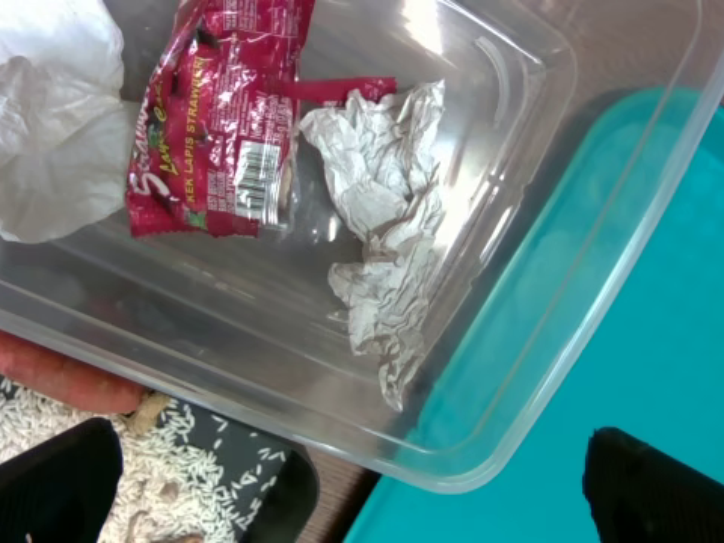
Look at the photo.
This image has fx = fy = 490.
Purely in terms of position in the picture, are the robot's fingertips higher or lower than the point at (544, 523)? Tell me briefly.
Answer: The robot's fingertips are higher in the picture.
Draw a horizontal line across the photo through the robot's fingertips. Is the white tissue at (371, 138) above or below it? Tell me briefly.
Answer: In the photo, the white tissue at (371, 138) is above the robot's fingertips.
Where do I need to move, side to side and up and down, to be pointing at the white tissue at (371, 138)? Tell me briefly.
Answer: Adjust 0.3 inches right and 1.3 inches up.
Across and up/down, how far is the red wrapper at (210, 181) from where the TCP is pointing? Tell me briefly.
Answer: Correction is 2.3 inches left and 0.7 inches up.
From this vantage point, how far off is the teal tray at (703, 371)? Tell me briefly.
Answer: About 11.2 inches.
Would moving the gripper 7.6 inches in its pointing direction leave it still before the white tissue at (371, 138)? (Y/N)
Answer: N.
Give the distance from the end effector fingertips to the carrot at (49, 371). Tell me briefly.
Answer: Looks like 6.6 inches.
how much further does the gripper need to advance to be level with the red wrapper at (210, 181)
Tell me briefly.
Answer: The red wrapper at (210, 181) is 5.0 inches ahead.
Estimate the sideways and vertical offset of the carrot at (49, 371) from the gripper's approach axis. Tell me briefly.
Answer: Shift 5.0 inches left and 2.2 inches down.
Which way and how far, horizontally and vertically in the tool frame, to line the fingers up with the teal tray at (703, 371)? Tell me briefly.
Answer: Shift 8.1 inches right and 4.1 inches down.
